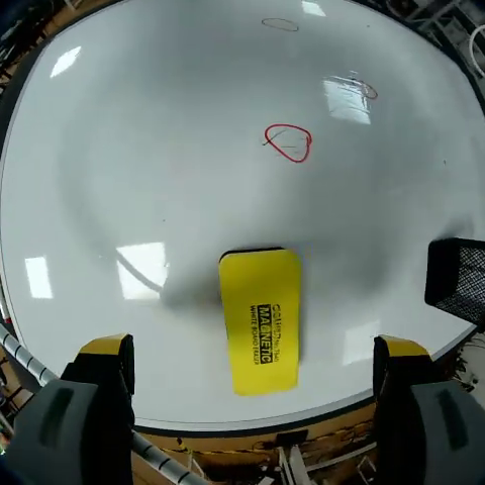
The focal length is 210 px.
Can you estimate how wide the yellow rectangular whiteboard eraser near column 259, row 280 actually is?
Around 1.9in across.
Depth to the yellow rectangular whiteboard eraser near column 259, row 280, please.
Roughly 5.1in from the viewpoint.
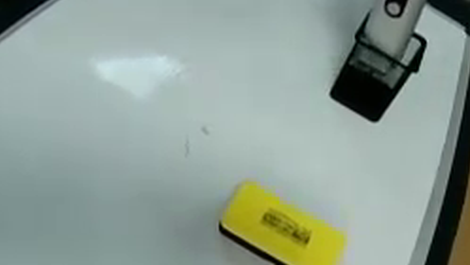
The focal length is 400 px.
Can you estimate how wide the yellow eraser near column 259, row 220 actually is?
Around 2.0in across.
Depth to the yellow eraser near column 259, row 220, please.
Roughly 13.7in from the viewpoint.
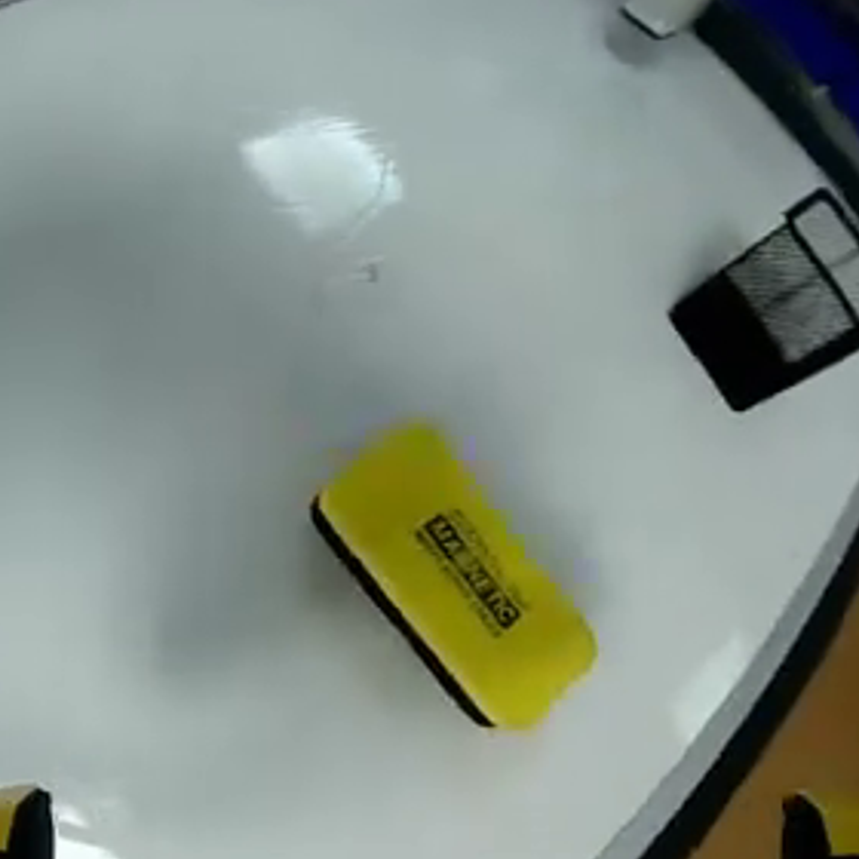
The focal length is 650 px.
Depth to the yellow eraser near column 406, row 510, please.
Roughly 8.5in from the viewpoint.
